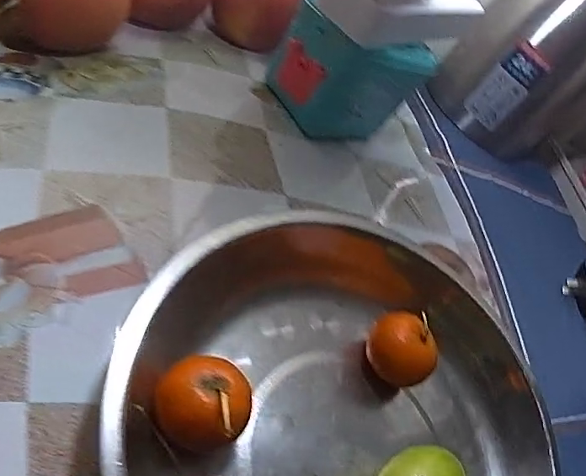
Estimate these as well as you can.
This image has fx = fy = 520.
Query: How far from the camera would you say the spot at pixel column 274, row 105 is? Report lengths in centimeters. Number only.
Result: 35.9
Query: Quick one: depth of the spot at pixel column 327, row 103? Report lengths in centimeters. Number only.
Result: 33.2
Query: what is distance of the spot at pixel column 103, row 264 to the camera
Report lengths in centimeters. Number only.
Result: 22.3
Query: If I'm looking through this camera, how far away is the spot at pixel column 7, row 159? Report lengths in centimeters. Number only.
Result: 23.7
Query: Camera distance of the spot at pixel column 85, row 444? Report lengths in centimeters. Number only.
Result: 17.2
